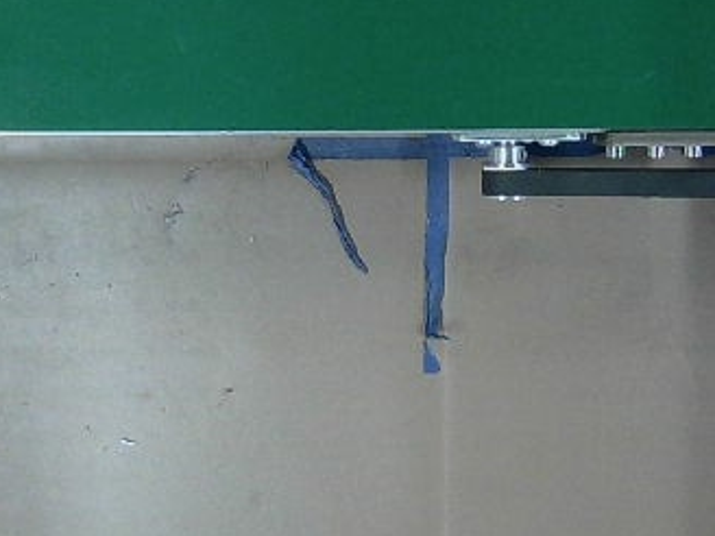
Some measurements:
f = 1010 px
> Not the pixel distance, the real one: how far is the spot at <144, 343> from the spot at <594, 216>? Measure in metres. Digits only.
0.210
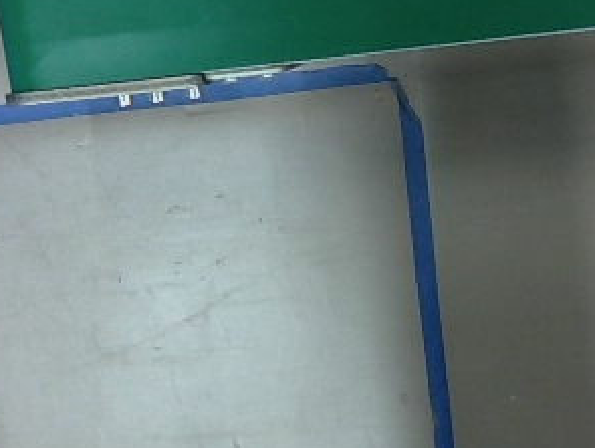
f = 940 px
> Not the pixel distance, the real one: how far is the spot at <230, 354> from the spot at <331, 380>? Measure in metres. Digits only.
0.052
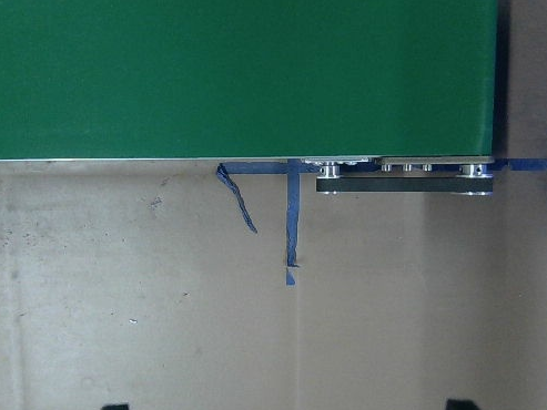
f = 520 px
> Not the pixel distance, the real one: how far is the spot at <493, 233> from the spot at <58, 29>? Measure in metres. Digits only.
0.379
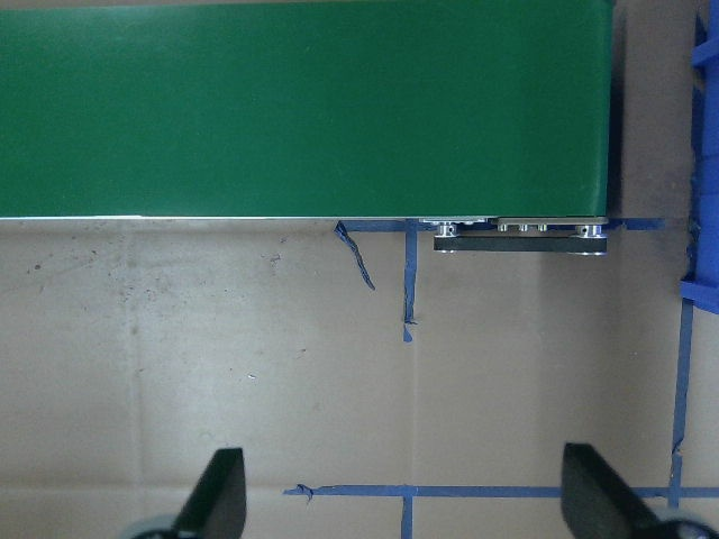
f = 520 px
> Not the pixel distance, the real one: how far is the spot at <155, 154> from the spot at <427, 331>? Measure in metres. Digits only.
0.262
